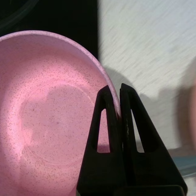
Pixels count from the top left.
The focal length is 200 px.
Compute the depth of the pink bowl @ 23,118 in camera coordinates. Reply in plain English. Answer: The pink bowl @ 23,118 lies at roughly 0.176 meters from the camera.
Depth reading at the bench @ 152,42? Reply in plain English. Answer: From the look of it, the bench @ 152,42 is 0.209 meters from the camera.
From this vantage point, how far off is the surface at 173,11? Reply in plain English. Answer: The camera sees the surface at 173,11 at a depth of 0.220 meters.
